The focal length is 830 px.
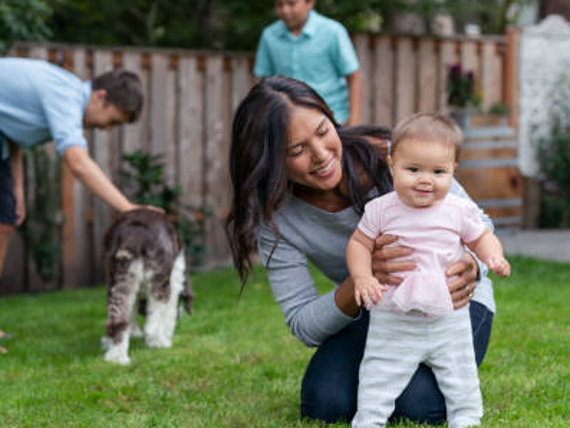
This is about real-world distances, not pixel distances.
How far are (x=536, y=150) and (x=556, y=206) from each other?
2.00 ft

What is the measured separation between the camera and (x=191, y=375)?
3.61 meters

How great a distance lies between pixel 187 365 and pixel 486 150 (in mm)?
4829

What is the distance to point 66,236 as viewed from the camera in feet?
21.4

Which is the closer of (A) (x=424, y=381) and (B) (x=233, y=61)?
(A) (x=424, y=381)

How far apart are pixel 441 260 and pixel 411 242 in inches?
4.2

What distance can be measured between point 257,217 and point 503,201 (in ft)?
18.5

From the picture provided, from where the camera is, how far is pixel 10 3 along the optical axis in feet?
19.2

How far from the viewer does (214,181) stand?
712 cm

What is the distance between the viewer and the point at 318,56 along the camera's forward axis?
5338 mm

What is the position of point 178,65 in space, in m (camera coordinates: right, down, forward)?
(-0.88, -1.24, 6.85)

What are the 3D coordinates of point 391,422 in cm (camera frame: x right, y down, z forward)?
(35, 69, 280)

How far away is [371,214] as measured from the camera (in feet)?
8.26

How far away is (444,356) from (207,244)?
4734 millimetres

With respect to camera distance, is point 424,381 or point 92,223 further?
point 92,223

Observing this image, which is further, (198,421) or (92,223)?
(92,223)

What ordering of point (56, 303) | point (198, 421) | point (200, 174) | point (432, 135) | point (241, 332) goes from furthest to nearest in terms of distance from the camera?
point (200, 174)
point (56, 303)
point (241, 332)
point (198, 421)
point (432, 135)

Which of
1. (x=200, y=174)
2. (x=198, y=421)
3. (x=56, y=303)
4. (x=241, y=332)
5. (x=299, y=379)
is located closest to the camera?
(x=198, y=421)

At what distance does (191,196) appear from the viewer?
700 cm

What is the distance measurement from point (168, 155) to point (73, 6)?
8.09 ft

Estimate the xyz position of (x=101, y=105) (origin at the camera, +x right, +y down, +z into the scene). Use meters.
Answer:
(-0.92, -0.54, 4.10)

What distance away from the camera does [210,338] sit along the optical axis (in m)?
4.32

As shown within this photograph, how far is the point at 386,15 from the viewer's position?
8.10m
